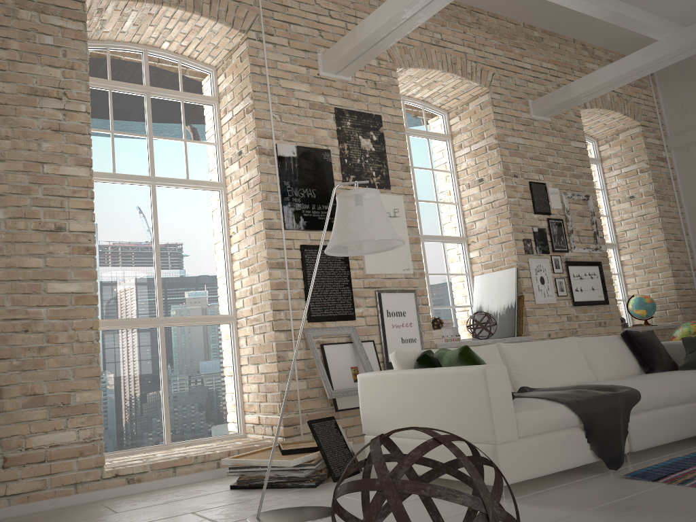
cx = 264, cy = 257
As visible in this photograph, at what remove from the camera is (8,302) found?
4.02m

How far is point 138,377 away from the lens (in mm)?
5054

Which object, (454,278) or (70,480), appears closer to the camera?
(70,480)

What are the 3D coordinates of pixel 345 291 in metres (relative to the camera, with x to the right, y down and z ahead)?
(0.72, 0.30, 5.41)

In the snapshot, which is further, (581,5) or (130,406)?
(581,5)

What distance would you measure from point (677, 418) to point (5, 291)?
14.6ft

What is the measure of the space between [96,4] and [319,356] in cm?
338

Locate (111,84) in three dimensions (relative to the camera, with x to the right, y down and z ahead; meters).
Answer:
(-1.37, -1.55, 5.41)

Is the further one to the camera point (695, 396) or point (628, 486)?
point (695, 396)

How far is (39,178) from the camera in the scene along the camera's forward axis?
4.28 meters

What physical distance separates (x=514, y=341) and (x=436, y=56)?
3219mm

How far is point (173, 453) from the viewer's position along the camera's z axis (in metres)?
4.73

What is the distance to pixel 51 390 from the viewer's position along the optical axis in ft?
13.3

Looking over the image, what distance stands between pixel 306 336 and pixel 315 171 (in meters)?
1.51

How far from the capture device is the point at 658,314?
8438 mm

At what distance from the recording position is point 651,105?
353 inches

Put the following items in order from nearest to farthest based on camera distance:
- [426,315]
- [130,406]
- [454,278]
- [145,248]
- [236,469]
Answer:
[236,469]
[130,406]
[145,248]
[426,315]
[454,278]

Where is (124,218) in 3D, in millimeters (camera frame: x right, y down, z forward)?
(-1216, -343, 5273)

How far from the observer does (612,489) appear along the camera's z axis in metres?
3.09

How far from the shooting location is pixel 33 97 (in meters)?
4.39

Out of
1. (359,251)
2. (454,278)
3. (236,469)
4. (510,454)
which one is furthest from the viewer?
(454,278)

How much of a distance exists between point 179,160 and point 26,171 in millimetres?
1683

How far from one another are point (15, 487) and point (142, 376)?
144 centimetres
